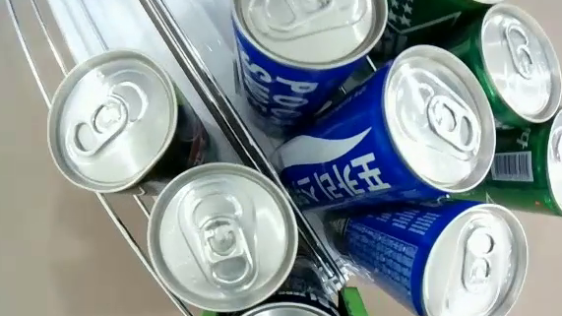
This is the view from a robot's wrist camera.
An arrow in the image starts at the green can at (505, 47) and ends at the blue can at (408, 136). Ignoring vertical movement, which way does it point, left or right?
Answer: left
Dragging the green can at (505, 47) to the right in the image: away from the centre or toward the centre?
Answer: away from the centre
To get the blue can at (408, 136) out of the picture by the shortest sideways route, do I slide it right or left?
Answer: right
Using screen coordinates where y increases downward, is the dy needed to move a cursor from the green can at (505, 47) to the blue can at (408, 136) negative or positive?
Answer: positive
